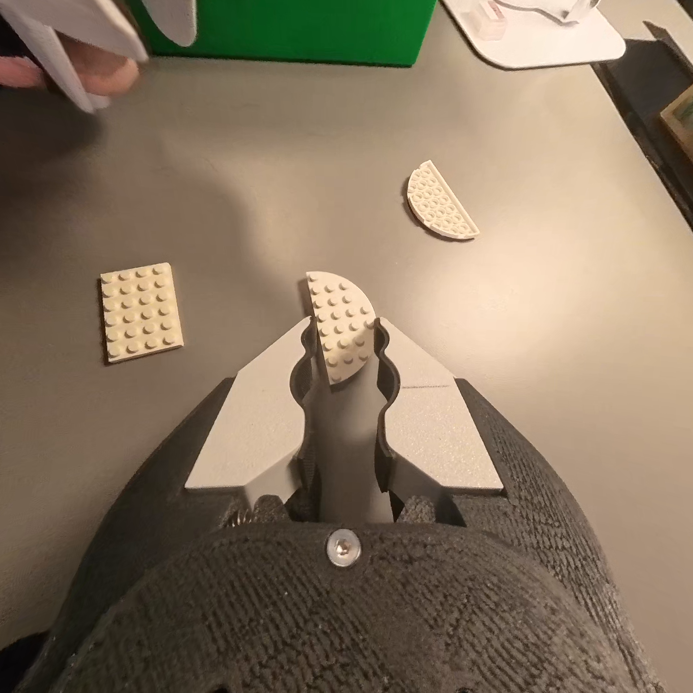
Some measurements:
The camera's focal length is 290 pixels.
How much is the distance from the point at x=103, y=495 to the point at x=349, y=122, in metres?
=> 0.262
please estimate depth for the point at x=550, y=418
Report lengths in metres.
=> 0.158
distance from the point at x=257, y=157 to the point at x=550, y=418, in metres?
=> 0.236
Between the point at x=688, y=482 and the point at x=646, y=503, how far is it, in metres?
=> 0.030
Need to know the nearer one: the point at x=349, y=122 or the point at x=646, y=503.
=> point at x=646, y=503
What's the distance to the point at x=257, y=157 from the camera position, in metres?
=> 0.189
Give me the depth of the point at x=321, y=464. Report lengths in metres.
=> 0.137
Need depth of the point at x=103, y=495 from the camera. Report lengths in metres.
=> 0.123
